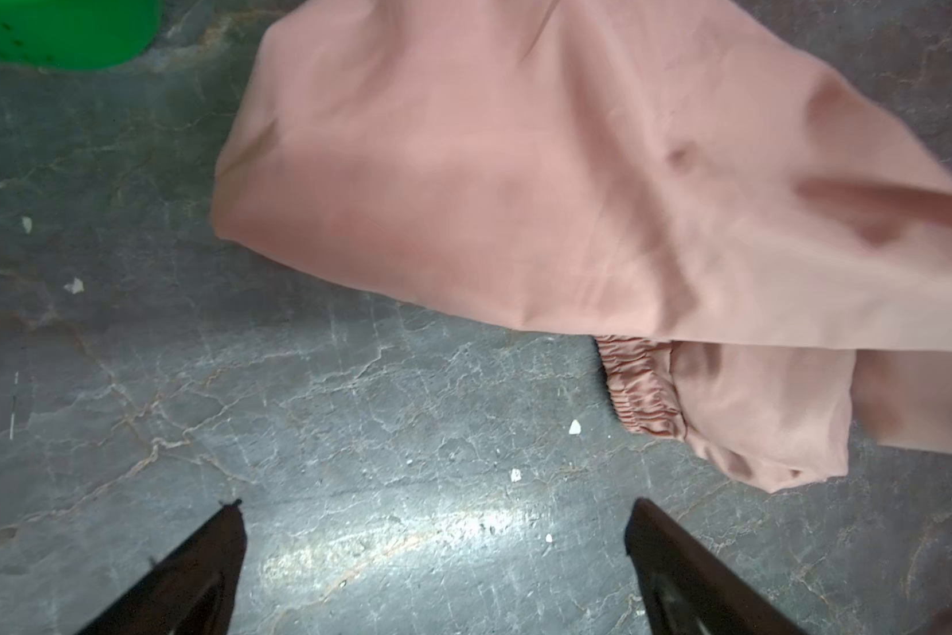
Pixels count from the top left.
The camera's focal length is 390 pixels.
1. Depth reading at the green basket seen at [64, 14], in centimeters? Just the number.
12.6
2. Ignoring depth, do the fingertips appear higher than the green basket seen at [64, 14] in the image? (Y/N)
N
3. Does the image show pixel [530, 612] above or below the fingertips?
below
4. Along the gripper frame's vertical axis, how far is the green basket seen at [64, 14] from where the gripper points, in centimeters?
up: 11.0
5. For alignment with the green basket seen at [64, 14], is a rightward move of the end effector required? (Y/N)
N
